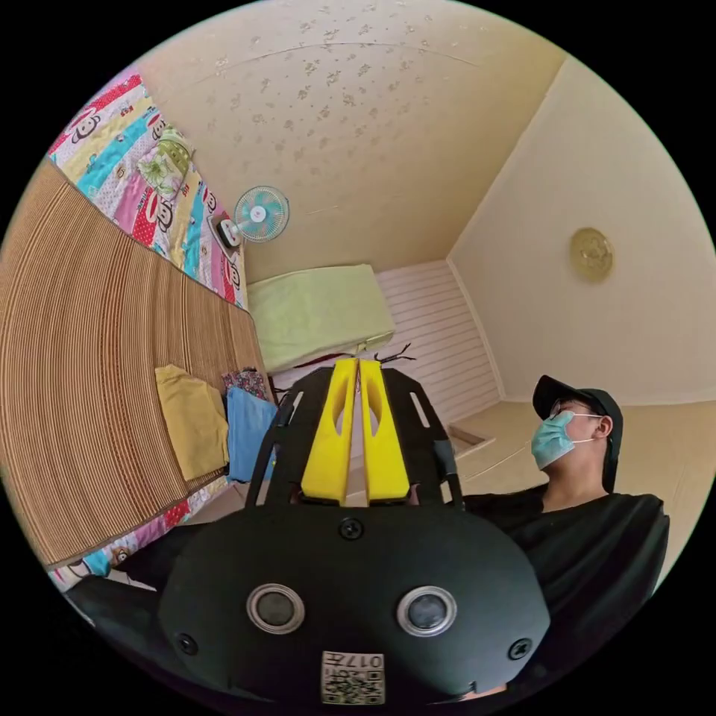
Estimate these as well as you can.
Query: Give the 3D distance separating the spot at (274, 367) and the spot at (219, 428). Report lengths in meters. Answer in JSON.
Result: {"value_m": 1.65}
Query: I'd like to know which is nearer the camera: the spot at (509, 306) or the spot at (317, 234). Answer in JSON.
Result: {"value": "spot at (317, 234)"}
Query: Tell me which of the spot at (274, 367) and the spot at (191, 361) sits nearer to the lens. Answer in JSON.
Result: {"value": "spot at (191, 361)"}
